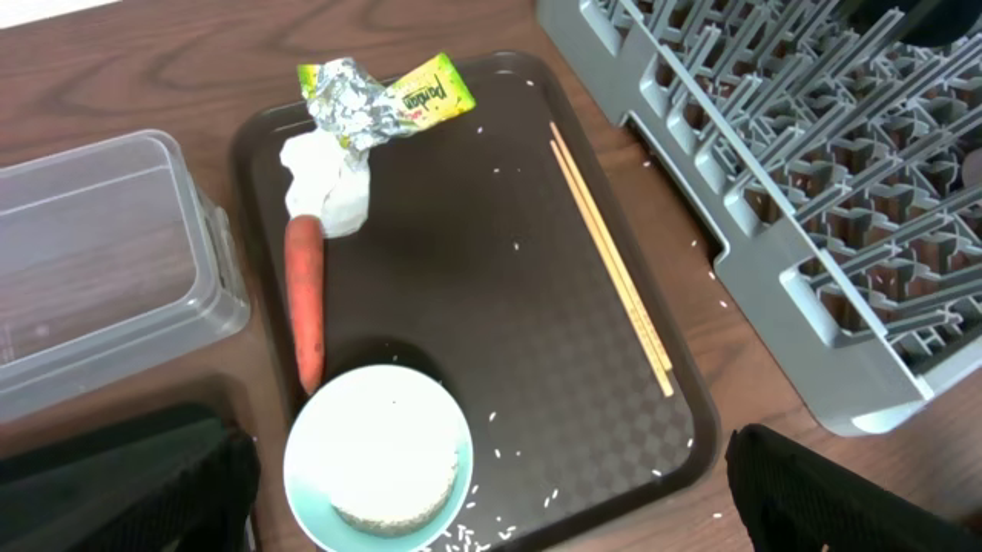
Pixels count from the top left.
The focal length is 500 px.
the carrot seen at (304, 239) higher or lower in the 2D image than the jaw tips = higher
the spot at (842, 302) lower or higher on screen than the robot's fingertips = higher
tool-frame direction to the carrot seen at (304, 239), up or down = down
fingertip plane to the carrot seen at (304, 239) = 28.4 cm
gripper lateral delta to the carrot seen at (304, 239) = left 14.6 cm
